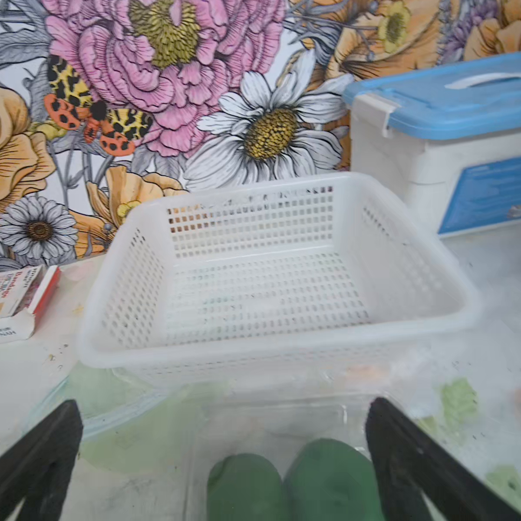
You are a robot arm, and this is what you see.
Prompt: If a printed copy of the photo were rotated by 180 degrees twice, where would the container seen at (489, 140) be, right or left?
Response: right

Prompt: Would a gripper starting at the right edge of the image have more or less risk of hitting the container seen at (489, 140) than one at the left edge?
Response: more

